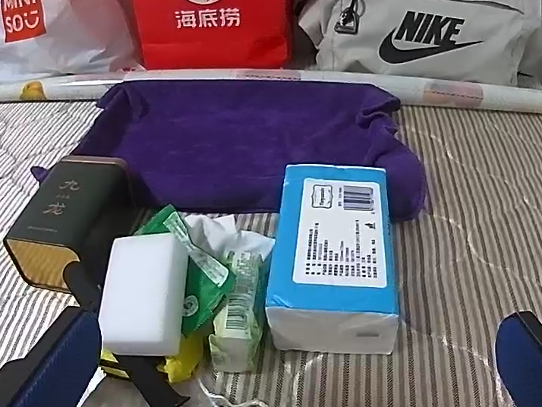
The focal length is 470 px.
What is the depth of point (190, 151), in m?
0.53
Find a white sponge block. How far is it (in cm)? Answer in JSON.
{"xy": [147, 266], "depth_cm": 29.7}
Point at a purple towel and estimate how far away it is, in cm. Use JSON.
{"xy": [206, 146], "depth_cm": 53.5}
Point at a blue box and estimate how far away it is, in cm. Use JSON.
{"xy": [333, 293], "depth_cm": 30.3}
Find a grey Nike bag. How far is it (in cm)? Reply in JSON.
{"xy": [396, 16], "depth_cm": 59.1}
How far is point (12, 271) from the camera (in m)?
0.38
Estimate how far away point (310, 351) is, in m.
0.33
